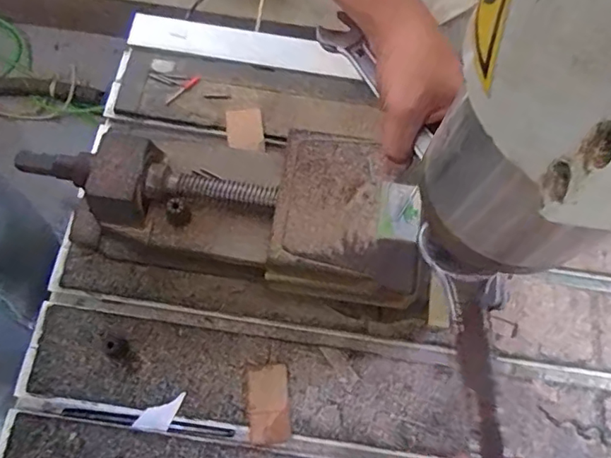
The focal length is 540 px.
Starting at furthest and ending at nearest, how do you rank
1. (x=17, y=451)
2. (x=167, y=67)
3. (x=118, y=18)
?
(x=118, y=18) → (x=167, y=67) → (x=17, y=451)

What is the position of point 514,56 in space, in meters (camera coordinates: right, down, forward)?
(0.064, -0.053, 0.166)

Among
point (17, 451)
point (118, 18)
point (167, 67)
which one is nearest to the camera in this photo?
point (17, 451)

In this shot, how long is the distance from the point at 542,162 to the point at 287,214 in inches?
11.38

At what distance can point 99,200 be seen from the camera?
19.20 inches

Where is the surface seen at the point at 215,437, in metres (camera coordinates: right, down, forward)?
(-0.082, 0.190, 0.490)

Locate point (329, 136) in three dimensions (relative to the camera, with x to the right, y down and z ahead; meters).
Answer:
(0.021, -0.082, 0.479)

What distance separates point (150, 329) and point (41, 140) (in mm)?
1164

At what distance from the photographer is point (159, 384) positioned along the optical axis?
0.50m

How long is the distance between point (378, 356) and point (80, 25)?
1.44 m

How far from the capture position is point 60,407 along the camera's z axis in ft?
1.61

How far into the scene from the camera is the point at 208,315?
1.749 ft

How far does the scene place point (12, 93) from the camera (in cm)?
145.1

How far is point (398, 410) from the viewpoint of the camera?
50.5 cm

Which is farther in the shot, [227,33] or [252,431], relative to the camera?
[227,33]

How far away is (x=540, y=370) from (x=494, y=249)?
1.073ft

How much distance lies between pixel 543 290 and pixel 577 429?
13.2 centimetres

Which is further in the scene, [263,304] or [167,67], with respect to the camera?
[167,67]

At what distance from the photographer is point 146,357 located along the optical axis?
0.50 metres

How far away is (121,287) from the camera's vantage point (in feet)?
1.74

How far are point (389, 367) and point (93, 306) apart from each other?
29.5cm

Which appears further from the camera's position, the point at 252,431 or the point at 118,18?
the point at 118,18

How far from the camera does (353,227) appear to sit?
1.476 ft
